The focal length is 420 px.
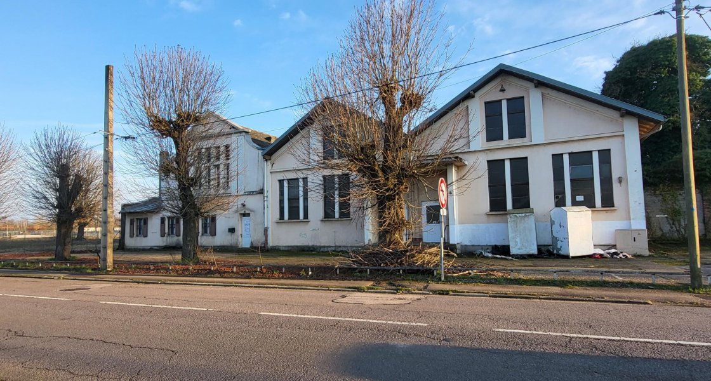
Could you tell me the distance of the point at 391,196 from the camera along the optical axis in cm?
1307

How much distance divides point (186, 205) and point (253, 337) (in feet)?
39.9

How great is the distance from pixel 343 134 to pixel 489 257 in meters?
8.79

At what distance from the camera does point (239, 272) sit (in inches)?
575

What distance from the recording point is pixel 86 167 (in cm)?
2305

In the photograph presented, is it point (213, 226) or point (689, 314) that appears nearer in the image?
point (689, 314)

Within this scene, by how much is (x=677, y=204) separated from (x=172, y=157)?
82.3 ft

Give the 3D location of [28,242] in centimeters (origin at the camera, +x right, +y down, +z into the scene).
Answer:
(-3157, 506, 4019)

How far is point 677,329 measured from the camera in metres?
6.16

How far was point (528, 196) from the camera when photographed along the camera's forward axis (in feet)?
60.9

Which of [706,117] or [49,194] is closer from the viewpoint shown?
[49,194]

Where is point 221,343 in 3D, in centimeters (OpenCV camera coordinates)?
(-184, 211, 571)

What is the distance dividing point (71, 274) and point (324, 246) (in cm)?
1142

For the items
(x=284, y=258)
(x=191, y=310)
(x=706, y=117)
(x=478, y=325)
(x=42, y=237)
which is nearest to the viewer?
(x=478, y=325)

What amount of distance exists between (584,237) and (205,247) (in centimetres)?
2121

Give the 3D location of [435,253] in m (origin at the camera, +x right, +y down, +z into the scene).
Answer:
(2.48, 1.95, 12.97)

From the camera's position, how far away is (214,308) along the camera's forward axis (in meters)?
8.32

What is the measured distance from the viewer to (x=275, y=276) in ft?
44.4

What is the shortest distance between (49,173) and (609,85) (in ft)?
121

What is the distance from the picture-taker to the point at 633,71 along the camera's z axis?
29.9 metres

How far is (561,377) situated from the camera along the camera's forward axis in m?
4.31

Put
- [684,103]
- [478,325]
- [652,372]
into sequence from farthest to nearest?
[684,103]
[478,325]
[652,372]
